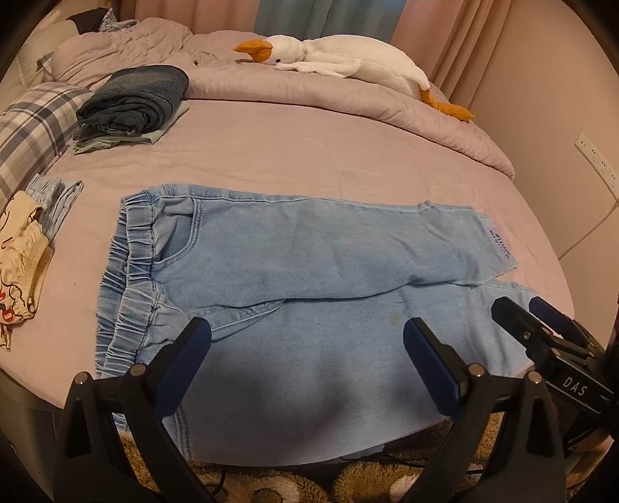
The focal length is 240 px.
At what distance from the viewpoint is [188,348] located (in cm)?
8.3

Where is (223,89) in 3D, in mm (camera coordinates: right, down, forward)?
(-208, -400, 449)

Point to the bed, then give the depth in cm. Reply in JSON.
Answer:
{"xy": [310, 155], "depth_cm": 39.1}

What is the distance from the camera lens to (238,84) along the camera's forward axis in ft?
1.480

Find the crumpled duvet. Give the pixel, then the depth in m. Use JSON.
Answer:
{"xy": [310, 89], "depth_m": 0.493}

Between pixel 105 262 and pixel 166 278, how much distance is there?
9.6 cm

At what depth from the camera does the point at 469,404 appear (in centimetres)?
4.8

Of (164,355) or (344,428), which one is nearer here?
(164,355)

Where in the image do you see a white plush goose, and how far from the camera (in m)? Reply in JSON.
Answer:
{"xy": [341, 58], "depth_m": 0.564}

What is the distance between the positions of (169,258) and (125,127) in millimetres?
308

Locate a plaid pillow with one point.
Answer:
[31, 132]

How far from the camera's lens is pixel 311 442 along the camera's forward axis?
15.6 cm

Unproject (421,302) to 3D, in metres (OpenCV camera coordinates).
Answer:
(0.136, 0.058, 0.259)

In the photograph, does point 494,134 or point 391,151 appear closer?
point 391,151

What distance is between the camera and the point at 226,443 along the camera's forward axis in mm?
140

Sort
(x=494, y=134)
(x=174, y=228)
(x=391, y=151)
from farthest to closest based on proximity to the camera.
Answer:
(x=494, y=134), (x=391, y=151), (x=174, y=228)

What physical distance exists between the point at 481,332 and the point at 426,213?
0.209 m

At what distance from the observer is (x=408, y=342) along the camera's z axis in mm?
103

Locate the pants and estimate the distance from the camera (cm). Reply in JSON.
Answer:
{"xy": [310, 267], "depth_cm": 23.2}

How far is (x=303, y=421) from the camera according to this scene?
0.545 ft

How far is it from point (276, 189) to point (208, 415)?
28.5 centimetres

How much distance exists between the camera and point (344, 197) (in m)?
0.343
